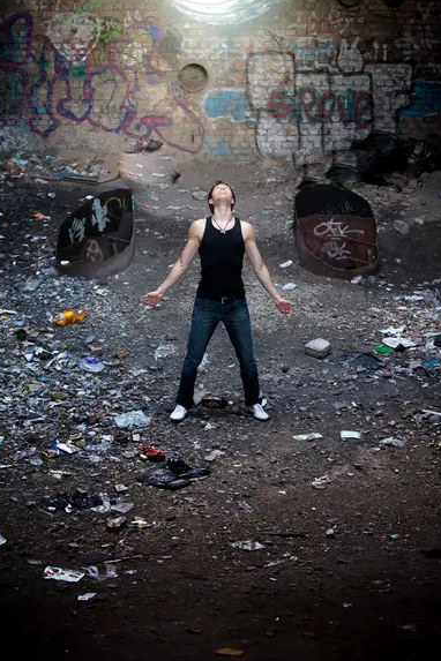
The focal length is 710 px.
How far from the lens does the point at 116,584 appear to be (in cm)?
336

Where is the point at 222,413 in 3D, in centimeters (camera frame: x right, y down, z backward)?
(1, 62, -527)

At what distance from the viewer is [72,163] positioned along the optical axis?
11222 millimetres

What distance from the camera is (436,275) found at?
8.26 m

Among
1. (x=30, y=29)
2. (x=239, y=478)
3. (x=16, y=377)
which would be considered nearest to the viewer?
(x=239, y=478)

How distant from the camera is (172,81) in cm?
1126

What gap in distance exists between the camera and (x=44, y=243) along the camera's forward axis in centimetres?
855

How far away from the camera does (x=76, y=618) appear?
9.93 ft

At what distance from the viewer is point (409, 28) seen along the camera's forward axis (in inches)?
445

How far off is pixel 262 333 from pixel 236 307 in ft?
6.02

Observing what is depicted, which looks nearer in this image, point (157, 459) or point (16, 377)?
point (157, 459)

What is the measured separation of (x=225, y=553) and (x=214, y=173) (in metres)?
8.49

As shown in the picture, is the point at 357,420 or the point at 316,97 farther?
the point at 316,97

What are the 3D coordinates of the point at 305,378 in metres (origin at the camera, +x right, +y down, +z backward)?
(0.70, 0.40, -5.83)

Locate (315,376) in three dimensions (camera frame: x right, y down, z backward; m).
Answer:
(0.79, 0.38, -5.86)

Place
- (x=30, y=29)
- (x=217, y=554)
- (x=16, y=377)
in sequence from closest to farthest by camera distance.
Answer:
1. (x=217, y=554)
2. (x=16, y=377)
3. (x=30, y=29)

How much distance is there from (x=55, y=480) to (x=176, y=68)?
853 centimetres

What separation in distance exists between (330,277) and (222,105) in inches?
187

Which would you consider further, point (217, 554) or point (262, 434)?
point (262, 434)

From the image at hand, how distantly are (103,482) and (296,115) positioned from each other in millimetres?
8604

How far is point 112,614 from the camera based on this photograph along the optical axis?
3086 mm

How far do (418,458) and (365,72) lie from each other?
8505 mm

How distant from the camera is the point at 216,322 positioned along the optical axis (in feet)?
16.2
